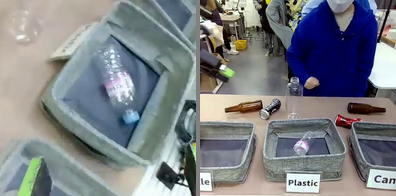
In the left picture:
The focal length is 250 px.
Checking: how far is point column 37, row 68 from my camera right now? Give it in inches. ~18.4 inches
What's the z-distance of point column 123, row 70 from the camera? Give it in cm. ~56.3 centimeters
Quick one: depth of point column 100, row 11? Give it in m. ~0.586 meters
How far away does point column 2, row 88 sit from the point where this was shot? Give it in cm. ~42.4 centimeters
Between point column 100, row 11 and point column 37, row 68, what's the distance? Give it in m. ~0.229 meters
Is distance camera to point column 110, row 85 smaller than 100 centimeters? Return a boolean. True
